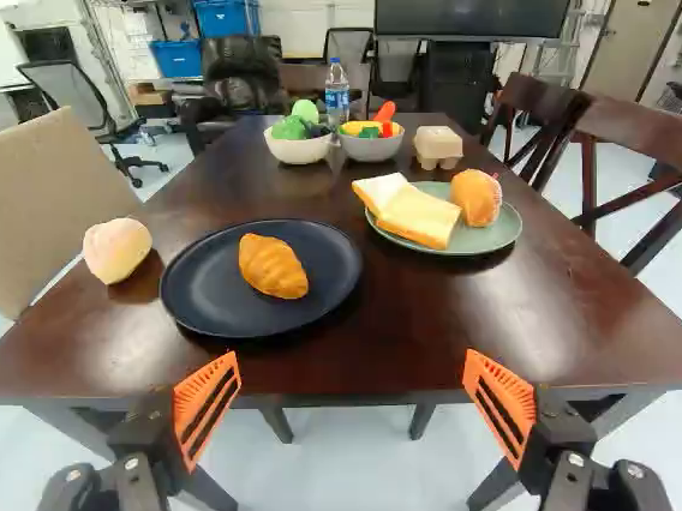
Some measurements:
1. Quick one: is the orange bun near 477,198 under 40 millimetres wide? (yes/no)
No
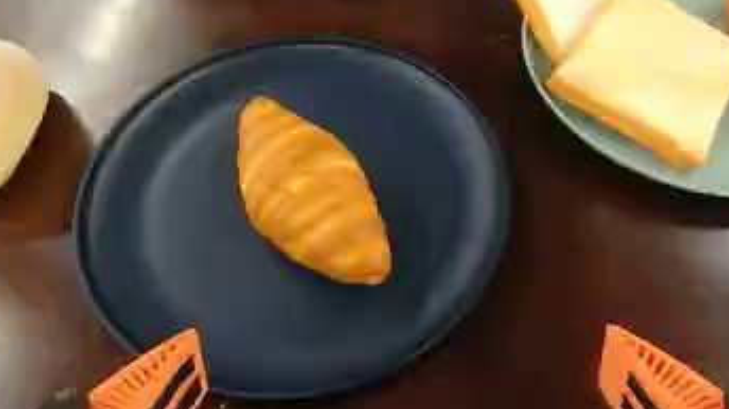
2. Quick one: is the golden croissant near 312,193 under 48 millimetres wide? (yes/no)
No
